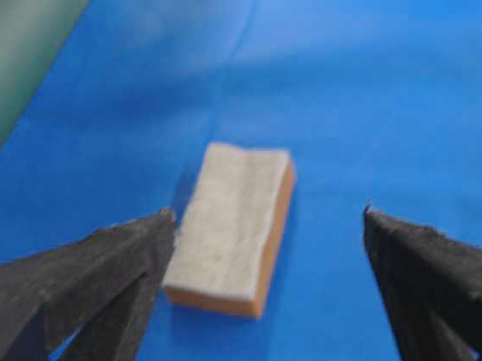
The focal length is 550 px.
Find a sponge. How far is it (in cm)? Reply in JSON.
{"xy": [229, 236], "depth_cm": 30.7}
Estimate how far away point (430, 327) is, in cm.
13.1
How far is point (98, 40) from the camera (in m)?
0.464
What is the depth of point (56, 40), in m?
0.466
